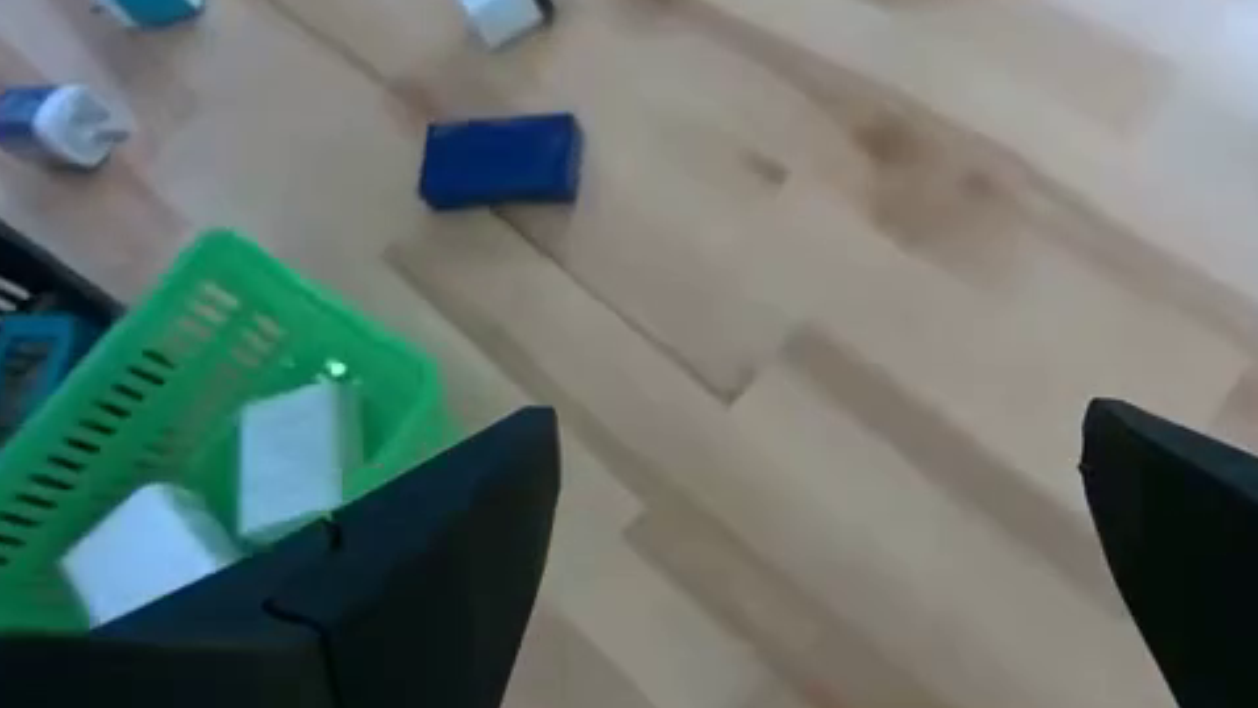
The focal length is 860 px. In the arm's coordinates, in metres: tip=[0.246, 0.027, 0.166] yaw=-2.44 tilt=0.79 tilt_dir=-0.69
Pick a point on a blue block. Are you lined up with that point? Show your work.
Blue block: at (503, 161)
Going straight down, the gripper lands at: (889, 590)
Gap right in the picture ≈ -0.141 m
Gap up in the picture ≈ 0.160 m
Picture right, in the arm's axes = (cos(yaw), sin(yaw)) = (cos(-2.44), sin(-2.44)) = (-0.764, -0.645)
Picture up, in the arm's axes = (-sin(yaw), cos(yaw)) = (0.645, -0.764)
Move = gap right × picture right + gap up × picture up = -0.141 × (-0.764, -0.645) + 0.160 × (0.645, -0.764) = (0.211, -0.031) m
New position = tip + move = (0.246, 0.027) + (0.211, -0.031) = (0.457, -0.004) m
Length of the move = √(0.211² + (-0.031)²) = 0.213 m
Lined up (within 0.02 m)? 0.213 ≥ 0.02, so no
